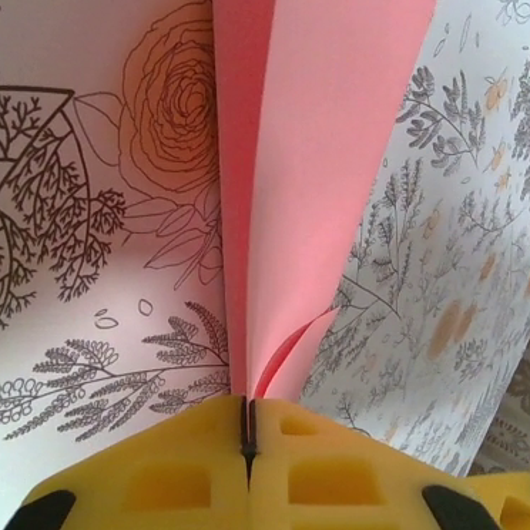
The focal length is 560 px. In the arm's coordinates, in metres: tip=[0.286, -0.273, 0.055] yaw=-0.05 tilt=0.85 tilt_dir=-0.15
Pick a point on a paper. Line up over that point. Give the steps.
Paper: at (319, 37)
Going straight down, the gripper lands at: (103, 324)
Error right in the picture ≈ 0.060 m
Error up in the picture ≈ 0.050 m
Picture right, in the arm's axes = (cos(yaw), sin(yaw)) = (cos(-0.05), sin(-0.05)) = (0.999, -0.050)
Picture up, in the arm's axes = (-sin(yaw), cos(yaw)) = (0.050, 0.999)
Move = error right × picture right + error up × picture up = 0.060 × (0.999, -0.050) + 0.050 × (0.050, 0.999) = (0.062, 0.047) m
New position = tip + move = (0.286, -0.273) + (0.062, 0.047) = (0.348, -0.226) m
Distance to move = √(0.062² + 0.047²) = 0.078 m
Lined up before the move (within 0.02 m)? 0.078 ≥ 0.02, so no
